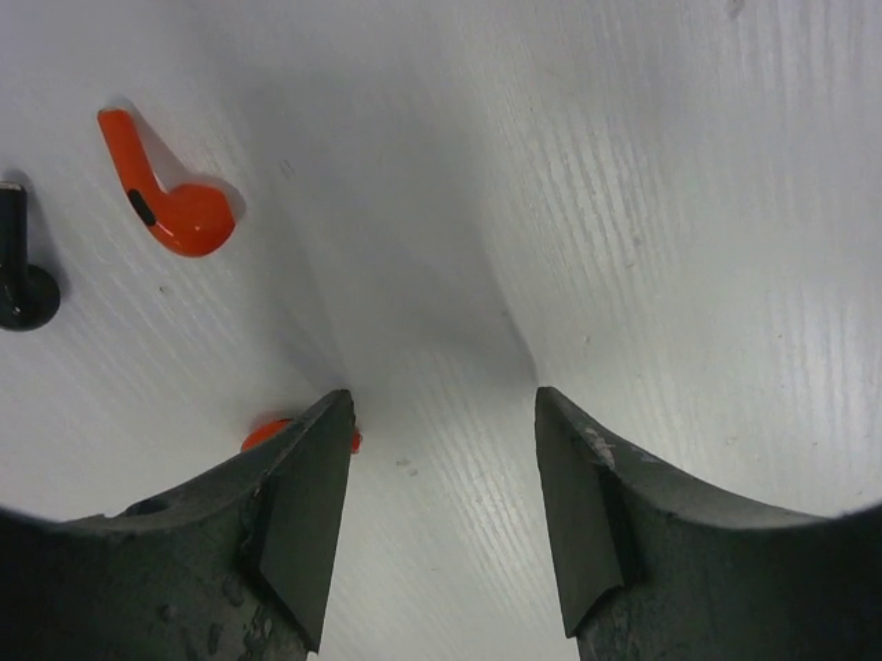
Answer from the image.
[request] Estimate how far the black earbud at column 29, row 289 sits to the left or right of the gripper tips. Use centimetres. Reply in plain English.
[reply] Lining my fingers up with the black earbud at column 29, row 289 takes a sideways move of 8.9cm to the left.
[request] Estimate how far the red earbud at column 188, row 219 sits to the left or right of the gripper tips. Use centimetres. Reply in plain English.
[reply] Lining my fingers up with the red earbud at column 188, row 219 takes a sideways move of 5.1cm to the left.
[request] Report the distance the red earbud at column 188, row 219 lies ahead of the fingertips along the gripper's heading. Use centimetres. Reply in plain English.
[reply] Along where the gripper points, the separation between its tips and the red earbud at column 188, row 219 is 0.8cm.
